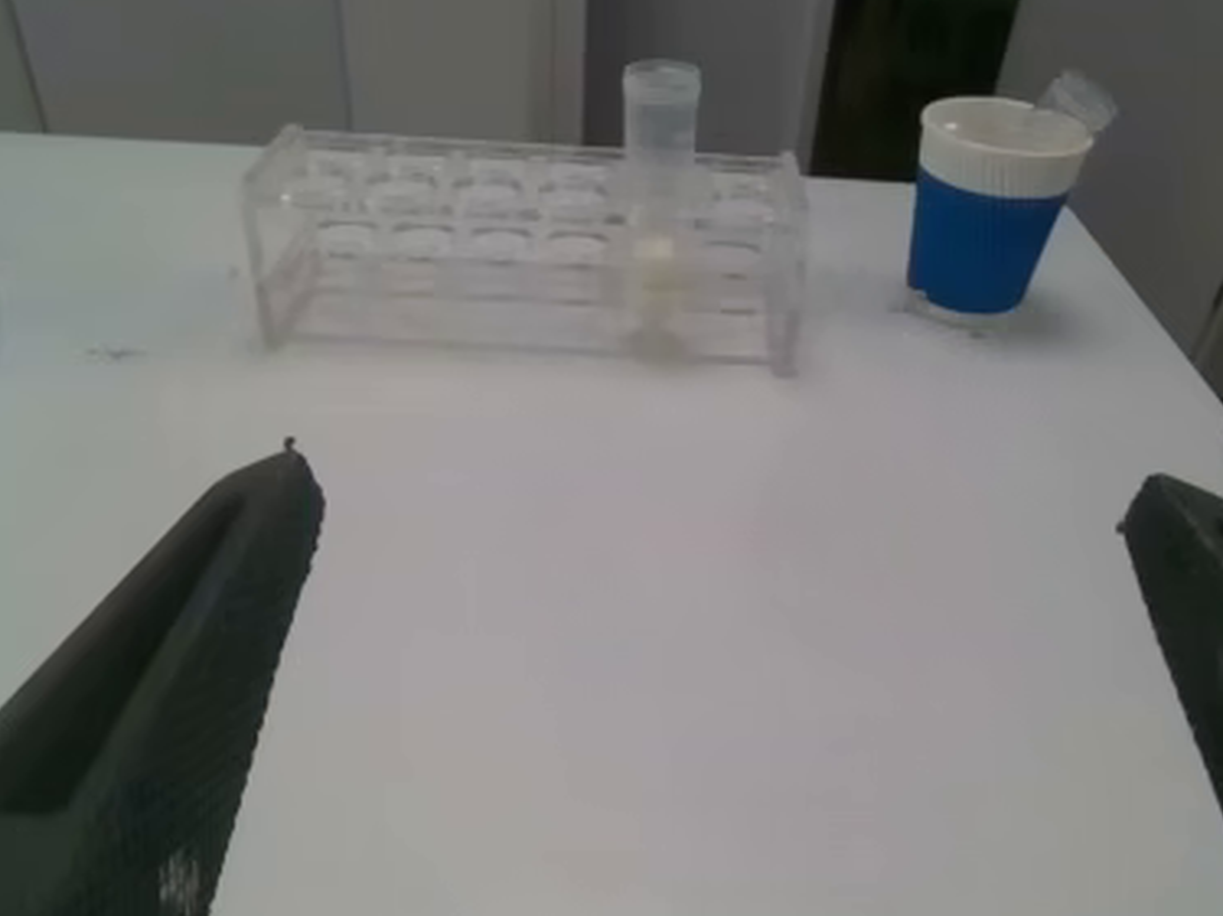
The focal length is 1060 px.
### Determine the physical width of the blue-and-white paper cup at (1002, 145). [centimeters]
About 6.3 centimeters.

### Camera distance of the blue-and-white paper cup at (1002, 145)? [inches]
19.8 inches or so.

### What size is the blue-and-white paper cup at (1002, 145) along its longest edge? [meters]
Roughly 0.102 meters.

